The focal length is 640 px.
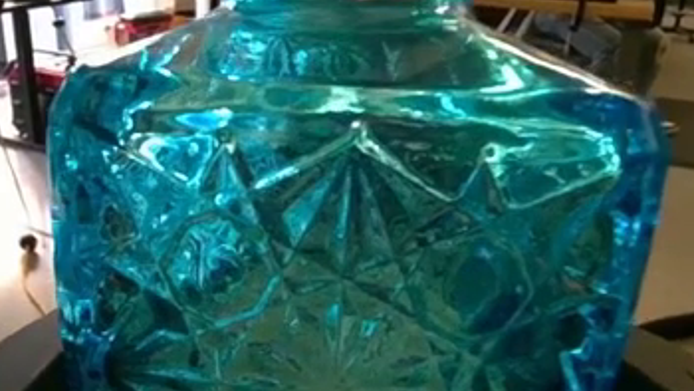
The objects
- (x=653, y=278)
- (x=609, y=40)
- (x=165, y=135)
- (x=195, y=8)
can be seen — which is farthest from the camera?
(x=195, y=8)

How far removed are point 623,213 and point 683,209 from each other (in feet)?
10.63

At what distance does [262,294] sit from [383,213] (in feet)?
0.05

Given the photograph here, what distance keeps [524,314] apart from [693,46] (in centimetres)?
610.5

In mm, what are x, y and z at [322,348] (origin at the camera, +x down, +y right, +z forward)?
(17, -3, 70)

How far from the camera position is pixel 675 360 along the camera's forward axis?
0.270 ft

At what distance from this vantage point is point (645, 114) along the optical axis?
7.3 cm

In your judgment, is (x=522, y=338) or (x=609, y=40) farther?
(x=609, y=40)

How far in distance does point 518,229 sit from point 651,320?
7.483 feet

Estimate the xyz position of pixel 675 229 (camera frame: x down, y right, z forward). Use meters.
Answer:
(0.136, 1.293, 2.787)

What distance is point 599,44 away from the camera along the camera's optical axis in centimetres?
297.4

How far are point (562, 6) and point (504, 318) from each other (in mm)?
2747

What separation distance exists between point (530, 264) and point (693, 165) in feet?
12.62

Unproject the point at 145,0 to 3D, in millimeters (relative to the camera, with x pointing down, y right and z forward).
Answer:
(-1517, -1569, 4861)

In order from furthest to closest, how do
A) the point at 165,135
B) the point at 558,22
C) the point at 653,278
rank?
the point at 558,22 → the point at 653,278 → the point at 165,135

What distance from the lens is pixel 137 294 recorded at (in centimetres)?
6.9

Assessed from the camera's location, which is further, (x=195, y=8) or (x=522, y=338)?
(x=195, y=8)

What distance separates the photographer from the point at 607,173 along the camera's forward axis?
70 mm

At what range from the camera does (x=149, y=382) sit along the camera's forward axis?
0.232ft

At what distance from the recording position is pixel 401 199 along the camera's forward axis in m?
0.07

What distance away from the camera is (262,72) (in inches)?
2.84

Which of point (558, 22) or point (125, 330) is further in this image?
point (558, 22)

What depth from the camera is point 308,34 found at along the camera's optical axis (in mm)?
77
